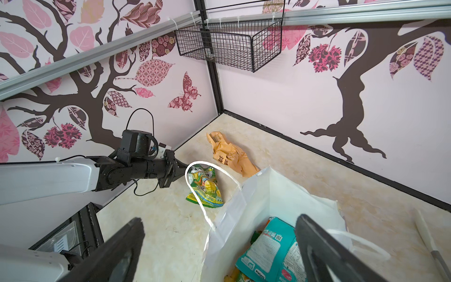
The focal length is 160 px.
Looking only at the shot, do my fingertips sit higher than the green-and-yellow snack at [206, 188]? No
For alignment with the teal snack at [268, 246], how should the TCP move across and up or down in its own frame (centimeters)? Right 10.7 centimeters, then down 26.1 centimeters
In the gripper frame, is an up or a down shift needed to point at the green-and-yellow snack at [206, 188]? Down
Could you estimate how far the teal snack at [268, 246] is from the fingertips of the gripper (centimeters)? ~31.2 centimeters
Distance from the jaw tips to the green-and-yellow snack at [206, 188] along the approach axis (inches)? ~12.4 inches
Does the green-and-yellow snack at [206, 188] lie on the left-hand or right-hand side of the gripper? Left
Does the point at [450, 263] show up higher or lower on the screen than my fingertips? Lower
